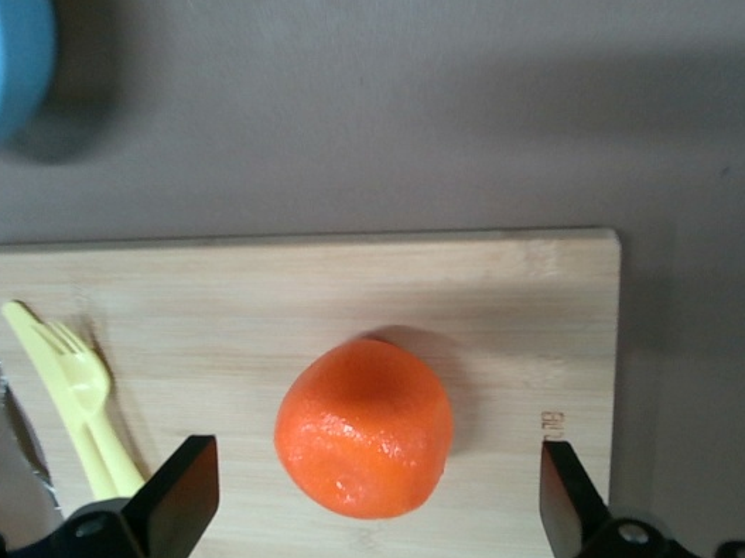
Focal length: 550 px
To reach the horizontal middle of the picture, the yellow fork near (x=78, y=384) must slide right.
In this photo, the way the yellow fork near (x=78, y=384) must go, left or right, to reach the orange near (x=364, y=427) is right.
